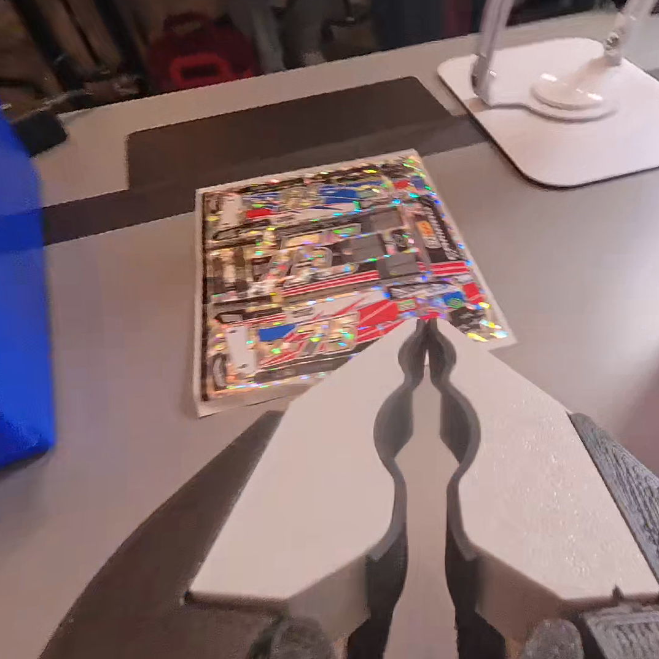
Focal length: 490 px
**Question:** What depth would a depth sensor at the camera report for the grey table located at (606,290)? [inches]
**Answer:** 10.1 inches

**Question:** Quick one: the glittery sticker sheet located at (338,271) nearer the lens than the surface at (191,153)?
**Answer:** yes

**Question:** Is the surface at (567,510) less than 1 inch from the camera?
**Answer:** no

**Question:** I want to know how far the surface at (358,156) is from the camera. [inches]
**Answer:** 15.4 inches

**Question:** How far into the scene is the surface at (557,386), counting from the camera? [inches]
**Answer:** 8.7 inches

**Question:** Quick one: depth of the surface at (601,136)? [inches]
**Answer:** 14.0 inches

